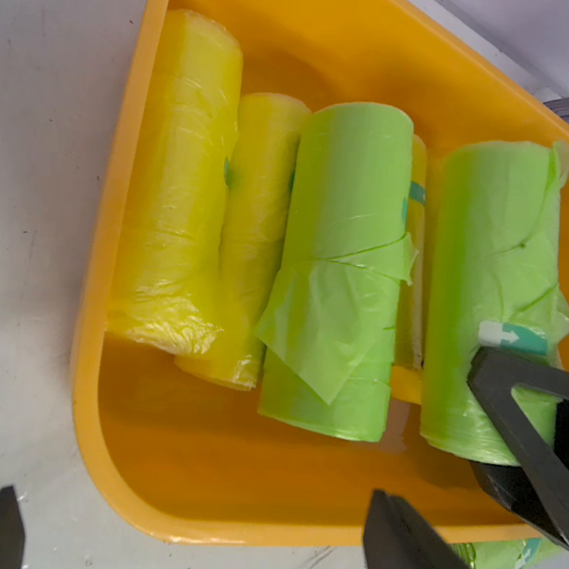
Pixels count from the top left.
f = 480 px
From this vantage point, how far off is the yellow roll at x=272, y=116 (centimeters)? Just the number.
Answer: 22.7
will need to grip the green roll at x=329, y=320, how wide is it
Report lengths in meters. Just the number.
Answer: 0.052
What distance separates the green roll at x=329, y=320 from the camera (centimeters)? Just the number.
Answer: 17.8
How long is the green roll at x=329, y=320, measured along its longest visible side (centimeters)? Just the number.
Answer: 12.5
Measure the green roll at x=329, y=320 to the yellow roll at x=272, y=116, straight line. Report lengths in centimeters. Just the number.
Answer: 9.9
